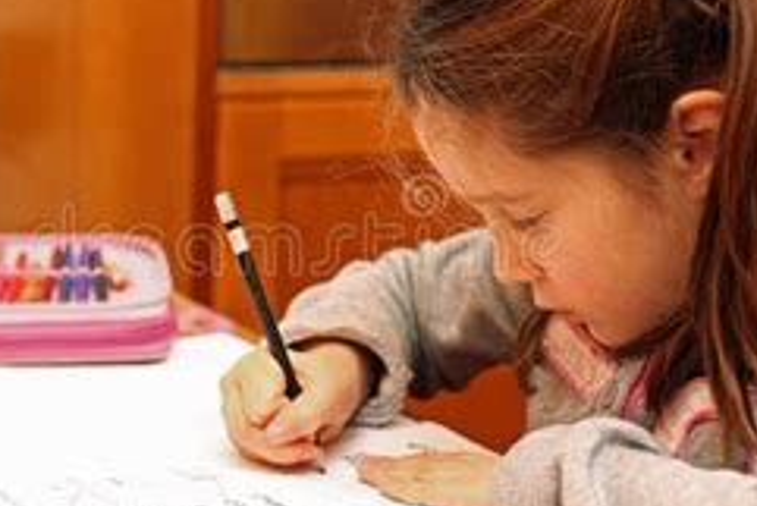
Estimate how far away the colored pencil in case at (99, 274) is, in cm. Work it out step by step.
Opposite edges: (95, 247), (103, 302)
Physical size: about 3.9 cm
Size in the image = sqrt((103 - 95)^2 + (302 - 247)^2) = 56 px
Focal length: about 1960 px
Depth = focal length * physical size / size in the image = 1960 * 3.9 / 56 = 136.5 cm
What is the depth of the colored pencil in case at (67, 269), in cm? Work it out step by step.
Opposite edges: (67, 244), (65, 303)
Physical size: about 4.1 cm
Size in the image = sqrt((67 - 65)^2 + (303 - 244)^2) = 59 px
Depth = focal length * physical size / size in the image = 1960 * 4.1 / 59 = 136.2 cm
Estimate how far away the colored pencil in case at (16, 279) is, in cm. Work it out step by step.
Opposite edges: (22, 251), (12, 302)
Physical size: about 3.6 cm
Size in the image = sqrt((22 - 12)^2 + (302 - 251)^2) = 52 px
Depth = focal length * physical size / size in the image = 1960 * 3.6 / 52 = 135.7 cm
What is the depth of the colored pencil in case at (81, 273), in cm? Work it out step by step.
Opposite edges: (83, 246), (82, 301)
Physical size: about 3.9 cm
Size in the image = sqrt((83 - 82)^2 + (301 - 246)^2) = 55 px
Depth = focal length * physical size / size in the image = 1960 * 3.9 / 55 = 139.0 cm
